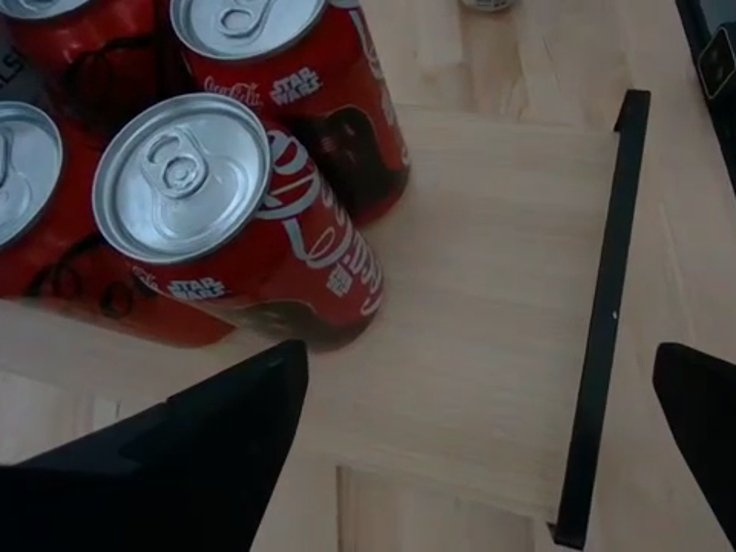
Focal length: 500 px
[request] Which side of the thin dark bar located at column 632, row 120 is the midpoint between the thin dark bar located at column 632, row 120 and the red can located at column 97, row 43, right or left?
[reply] left
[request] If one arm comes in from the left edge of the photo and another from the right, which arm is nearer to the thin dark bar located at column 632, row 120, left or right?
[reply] right
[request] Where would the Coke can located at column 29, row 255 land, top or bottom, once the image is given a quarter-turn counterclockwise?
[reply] bottom
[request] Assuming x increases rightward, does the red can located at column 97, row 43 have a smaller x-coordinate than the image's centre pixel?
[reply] yes
